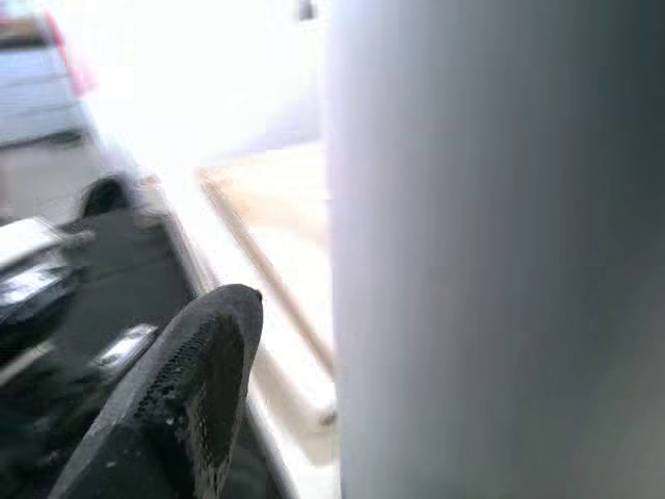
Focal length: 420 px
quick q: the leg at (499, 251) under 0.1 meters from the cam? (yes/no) Yes
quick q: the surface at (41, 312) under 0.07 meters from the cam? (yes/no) No
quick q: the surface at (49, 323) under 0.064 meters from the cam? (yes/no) No
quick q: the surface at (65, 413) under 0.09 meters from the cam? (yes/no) No
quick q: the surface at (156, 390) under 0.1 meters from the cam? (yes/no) Yes
